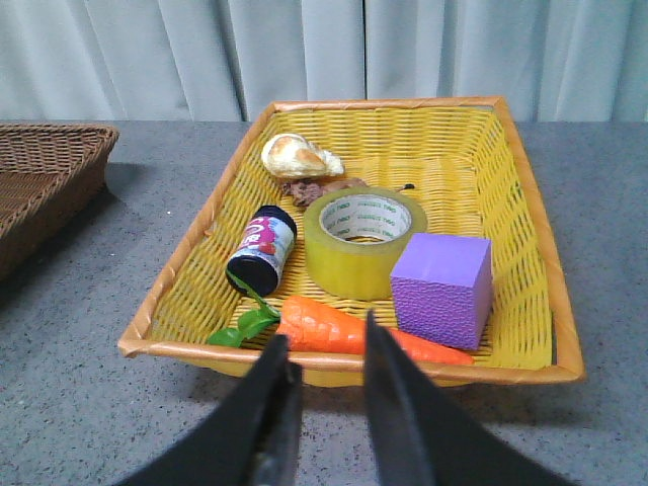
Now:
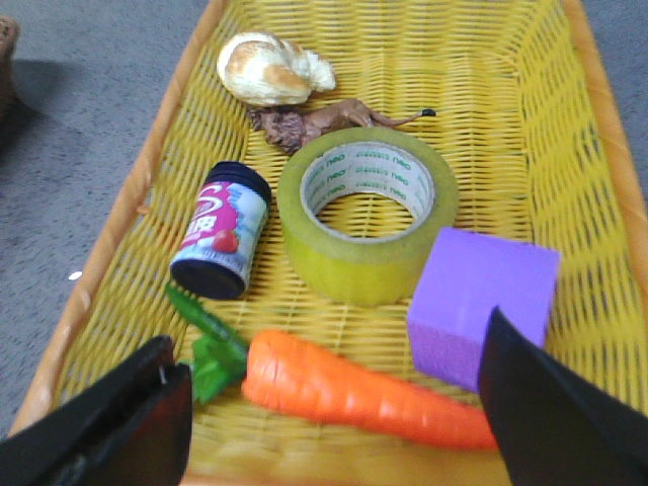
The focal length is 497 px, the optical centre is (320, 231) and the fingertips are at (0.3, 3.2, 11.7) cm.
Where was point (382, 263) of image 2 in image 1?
[375, 255]
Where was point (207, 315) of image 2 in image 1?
[251, 292]
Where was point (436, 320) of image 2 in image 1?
[409, 275]
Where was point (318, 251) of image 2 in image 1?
[330, 249]
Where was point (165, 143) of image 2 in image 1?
[224, 196]
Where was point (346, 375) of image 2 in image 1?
[349, 320]
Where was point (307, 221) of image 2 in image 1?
[324, 233]
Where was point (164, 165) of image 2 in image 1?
[222, 211]
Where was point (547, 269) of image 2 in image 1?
[482, 247]
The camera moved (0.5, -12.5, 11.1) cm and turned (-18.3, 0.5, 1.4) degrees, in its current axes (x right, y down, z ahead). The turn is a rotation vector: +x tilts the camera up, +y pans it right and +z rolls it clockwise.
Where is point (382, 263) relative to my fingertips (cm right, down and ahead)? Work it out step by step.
Match in image 1: (375, 255)
Lens distortion: small
Without the rotation = (375, 255) rotated by (18.3, -0.5, -1.4) degrees = (371, 92)
Parallax in y = 92 − 263 = -171 px
Pixels from centre = 92 − 231 = -139 px
Depth = (focal length × move down − pixels from centre × move ahead) / parallax = (497 × (-12.5) − (-139) × 11.1) / (-171) = (-6212.5 − (-1542.9)) / (-171) = -4669.6 / (-171) = 27.3 cm
Right of the camera = (x − centre x) × depth / focal length = (382 − 320) × 27.3 / 497 = 3.4 cm
Down from the camera = (y − centre y) × depth / focal length = (263 − 231) × 27.3 / 497 = 1.8 cm
Offset = (right, down, depth) − fingertips = (3.4, 1.8, 27.3) − (0.3, 3.2, 11.7) = (3.1, -1.4, 15.6) cm
Between the fingers? no
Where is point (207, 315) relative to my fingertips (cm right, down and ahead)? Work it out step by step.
Match in image 1: (251, 292)
Lens distortion: small
Without the rotation = (251, 292) rotated by (18.3, -0.5, -1.4) degrees = (245, 133)
Parallax in y = 133 − 315 = -182 px
Pixels from centre = 133 − 231 = -98 px
Depth = (focal length × move down − pixels from centre × move ahead) / parallax = (497 × (-12.5) − (-98) × 11.1) / (-182) = (-6212.5 − (-1087.8)) / (-182) = -5124.7 / (-182) = 28.2 cm
Right of the camera = (x − centre x) × depth / focal length = (207 − 320) × 28.2 / 497 = -6.4 cm
Down from the camera = (y − centre y) × depth / focal length = (315 − 231) × 28.2 / 497 = 4.8 cm
Offset = (right, down, depth) − fingertips = (-6.4, 4.8, 28.2) − (0.3, 3.2, 11.7) = (-6.7, 1.6, 16.5) cm
Between the fingers? no
